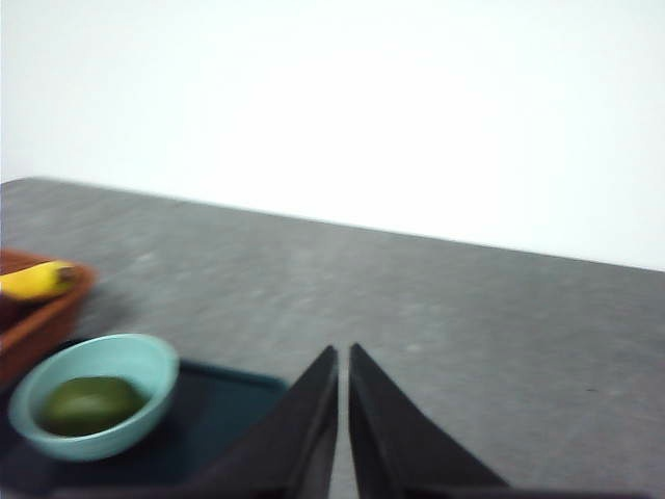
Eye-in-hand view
<question>what depth is the spot at [337, 137] at
Give it in meters. Return JSON.</question>
<answer>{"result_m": 0.724}</answer>
<question>Need depth of the dark green avocado from the camera. Give it in meters. Return JSON.</question>
<answer>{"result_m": 0.381}</answer>
<question>How far would I have to move to get from the spot at [111, 150] to the spot at [626, 458] in a straight line (meters)? Return JSON.</question>
<answer>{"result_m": 0.868}</answer>
<question>Which is closest to the camera between the tray at [217, 400] and the spot at [444, 292]? Return JSON.</question>
<answer>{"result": "tray at [217, 400]"}</answer>
